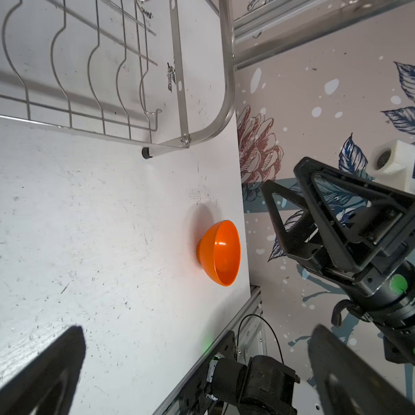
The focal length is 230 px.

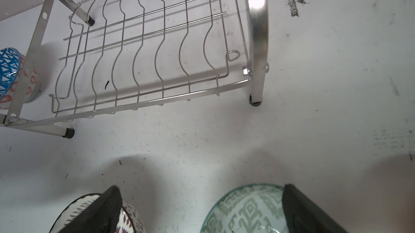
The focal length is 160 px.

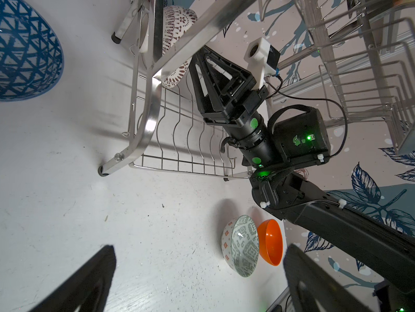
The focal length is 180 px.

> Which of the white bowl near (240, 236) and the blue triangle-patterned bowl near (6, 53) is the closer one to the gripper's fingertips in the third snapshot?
The blue triangle-patterned bowl.
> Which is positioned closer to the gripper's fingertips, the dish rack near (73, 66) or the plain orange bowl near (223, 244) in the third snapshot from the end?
The dish rack.
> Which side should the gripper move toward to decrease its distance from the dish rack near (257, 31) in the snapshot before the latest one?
Right.
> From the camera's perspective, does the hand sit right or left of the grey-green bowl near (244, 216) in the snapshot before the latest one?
Left.
